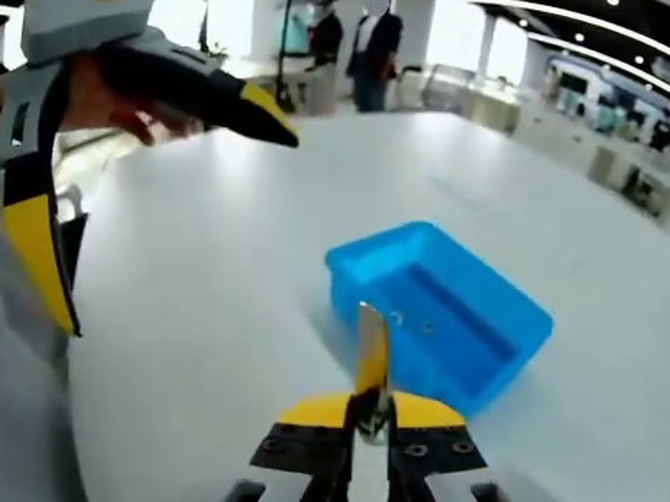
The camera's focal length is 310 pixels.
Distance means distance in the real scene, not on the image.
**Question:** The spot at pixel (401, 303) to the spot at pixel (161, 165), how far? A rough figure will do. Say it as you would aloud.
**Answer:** fifty-three centimetres

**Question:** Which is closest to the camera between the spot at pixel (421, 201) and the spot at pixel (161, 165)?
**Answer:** the spot at pixel (421, 201)

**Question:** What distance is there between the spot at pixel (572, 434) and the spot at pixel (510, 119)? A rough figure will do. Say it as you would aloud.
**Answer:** two hundred ninety-seven centimetres

